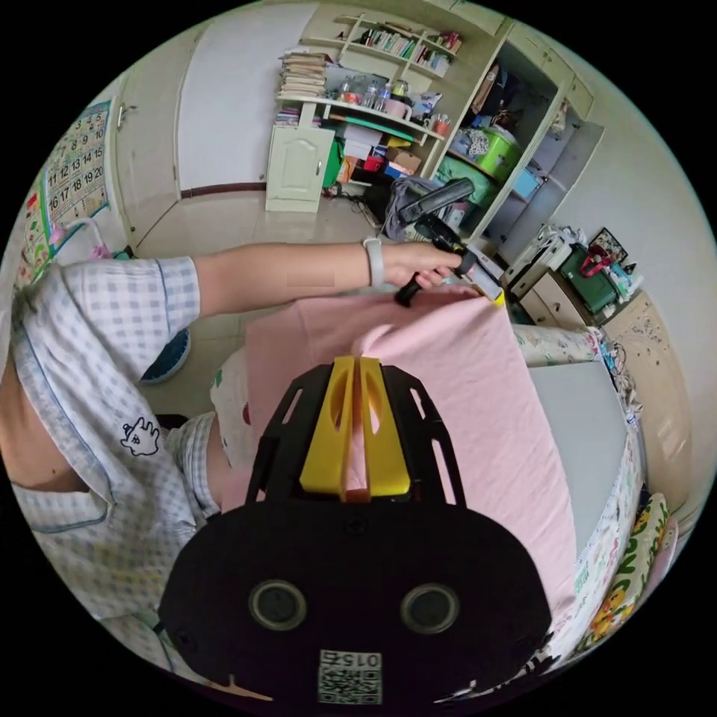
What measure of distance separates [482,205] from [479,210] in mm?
72

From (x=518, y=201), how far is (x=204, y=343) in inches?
122.12

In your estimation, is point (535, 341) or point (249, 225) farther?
point (249, 225)

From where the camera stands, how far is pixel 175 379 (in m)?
0.627

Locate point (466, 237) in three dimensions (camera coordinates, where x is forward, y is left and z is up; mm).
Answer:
(1832, -1123, 1329)

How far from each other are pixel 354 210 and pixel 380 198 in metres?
0.286

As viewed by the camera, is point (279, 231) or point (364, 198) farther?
point (364, 198)

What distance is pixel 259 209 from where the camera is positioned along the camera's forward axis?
1.394 m

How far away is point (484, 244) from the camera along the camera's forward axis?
2038 millimetres

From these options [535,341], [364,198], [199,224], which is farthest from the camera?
[364,198]

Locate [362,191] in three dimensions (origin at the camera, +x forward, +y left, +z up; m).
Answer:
(1.788, -0.027, 1.797)

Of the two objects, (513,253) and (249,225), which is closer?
(249,225)

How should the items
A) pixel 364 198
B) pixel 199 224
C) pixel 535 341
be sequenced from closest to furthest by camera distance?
1. pixel 535 341
2. pixel 199 224
3. pixel 364 198

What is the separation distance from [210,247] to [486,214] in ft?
7.409

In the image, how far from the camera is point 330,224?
58.04 inches

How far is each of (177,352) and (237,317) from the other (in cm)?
29.8

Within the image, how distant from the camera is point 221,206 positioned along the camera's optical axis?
1.333 m

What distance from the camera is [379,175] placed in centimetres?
146.7

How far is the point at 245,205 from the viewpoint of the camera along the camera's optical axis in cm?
140.1

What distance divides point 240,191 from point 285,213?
83.7 centimetres

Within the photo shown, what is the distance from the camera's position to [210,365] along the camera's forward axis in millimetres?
688

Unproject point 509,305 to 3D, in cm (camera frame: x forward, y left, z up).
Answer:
(159.1, -135.7, 52.0)

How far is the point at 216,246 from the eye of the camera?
3.511 ft
